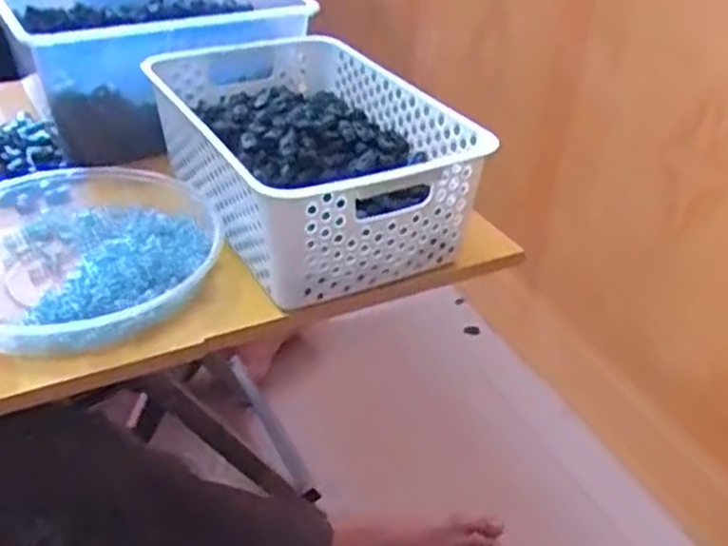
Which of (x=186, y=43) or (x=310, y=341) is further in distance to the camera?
(x=310, y=341)

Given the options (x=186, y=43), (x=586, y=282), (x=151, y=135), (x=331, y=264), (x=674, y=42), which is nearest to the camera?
(x=331, y=264)

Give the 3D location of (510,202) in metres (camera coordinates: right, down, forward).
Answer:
(0.238, -0.115, 1.240)

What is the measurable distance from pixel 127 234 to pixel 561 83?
72.8cm

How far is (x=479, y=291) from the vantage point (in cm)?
134.9

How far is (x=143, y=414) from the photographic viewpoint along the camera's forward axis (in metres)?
0.77

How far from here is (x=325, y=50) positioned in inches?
29.83

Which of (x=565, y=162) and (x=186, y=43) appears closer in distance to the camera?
(x=186, y=43)

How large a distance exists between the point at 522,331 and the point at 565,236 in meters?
0.22

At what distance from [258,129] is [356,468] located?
2.837 ft

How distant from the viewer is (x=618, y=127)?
1.05 m

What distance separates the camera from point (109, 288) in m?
0.55

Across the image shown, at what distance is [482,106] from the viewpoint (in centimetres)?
132.4

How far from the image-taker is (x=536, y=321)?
1.36m

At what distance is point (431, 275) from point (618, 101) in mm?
534

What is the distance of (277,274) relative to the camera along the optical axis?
57.0 centimetres

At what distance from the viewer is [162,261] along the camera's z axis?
0.59m

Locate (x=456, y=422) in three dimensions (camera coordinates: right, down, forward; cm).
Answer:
(17.2, 27.8, 142.5)

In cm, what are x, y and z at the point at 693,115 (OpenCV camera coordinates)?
(39.0, -18.6, 90.8)

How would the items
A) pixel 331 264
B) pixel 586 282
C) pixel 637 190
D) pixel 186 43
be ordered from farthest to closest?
pixel 586 282 > pixel 637 190 > pixel 186 43 > pixel 331 264

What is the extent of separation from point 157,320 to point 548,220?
807 mm

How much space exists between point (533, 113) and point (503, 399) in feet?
1.78

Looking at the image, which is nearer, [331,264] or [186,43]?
[331,264]
